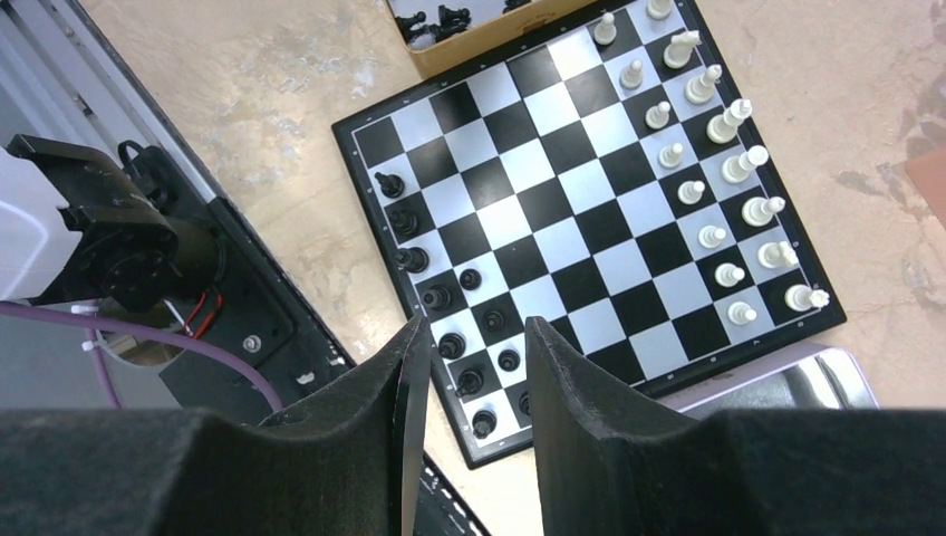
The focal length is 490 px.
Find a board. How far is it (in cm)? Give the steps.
Pixel: (517, 144)
Edges: (514, 41), (658, 395)
Span in pixels = sqrt((658 - 514)^2 + (395 - 41)^2) = 382 px
Real span ≈ 27.7 cm
Depth = focal length * real span / span in pixels = 490 * 27.7 / 382 = 35.5 cm
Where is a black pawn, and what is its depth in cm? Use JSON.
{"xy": [392, 184], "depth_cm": 34.6}
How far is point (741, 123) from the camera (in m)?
0.310
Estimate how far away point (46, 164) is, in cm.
24.7
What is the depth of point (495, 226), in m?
0.355
